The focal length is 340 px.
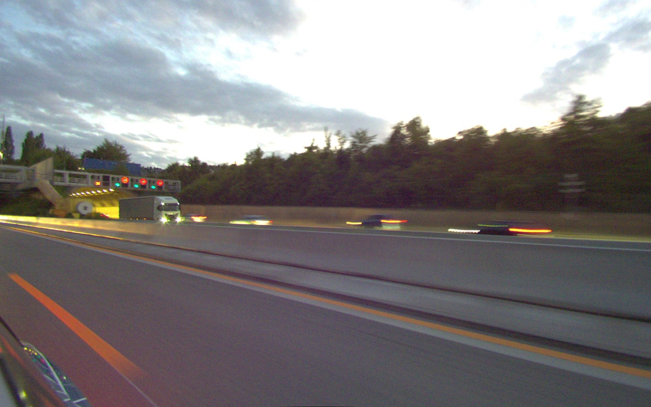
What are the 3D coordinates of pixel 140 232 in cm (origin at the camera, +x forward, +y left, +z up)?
(1422, 757, -121)

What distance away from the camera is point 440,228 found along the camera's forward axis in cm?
3370

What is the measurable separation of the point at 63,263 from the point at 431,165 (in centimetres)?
3512

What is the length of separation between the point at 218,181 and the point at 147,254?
66.7 m

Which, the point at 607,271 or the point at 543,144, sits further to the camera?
the point at 543,144

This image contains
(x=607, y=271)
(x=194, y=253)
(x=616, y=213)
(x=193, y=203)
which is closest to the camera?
(x=607, y=271)

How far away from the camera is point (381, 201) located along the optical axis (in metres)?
41.3

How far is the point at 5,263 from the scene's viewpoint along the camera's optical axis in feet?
31.7

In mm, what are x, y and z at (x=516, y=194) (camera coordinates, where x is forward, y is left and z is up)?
(31218, -18142, 738)

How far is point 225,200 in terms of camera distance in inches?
2513

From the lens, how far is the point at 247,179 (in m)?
64.9

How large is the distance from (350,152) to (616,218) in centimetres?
3725

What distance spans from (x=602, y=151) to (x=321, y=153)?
36.5 m

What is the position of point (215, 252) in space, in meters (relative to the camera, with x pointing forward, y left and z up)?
(10.09, 3.13, -1.45)

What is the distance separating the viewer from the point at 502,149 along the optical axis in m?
36.0

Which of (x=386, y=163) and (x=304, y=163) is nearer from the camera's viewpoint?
(x=386, y=163)

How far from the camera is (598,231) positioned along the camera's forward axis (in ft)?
83.2

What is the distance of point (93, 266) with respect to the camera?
9.07 metres

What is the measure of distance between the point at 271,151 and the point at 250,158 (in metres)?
5.89

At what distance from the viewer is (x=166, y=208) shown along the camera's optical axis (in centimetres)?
4742

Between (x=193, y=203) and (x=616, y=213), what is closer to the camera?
(x=616, y=213)

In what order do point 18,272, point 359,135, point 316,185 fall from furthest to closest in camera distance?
point 359,135 > point 316,185 > point 18,272

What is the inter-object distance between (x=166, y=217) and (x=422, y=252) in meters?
46.3
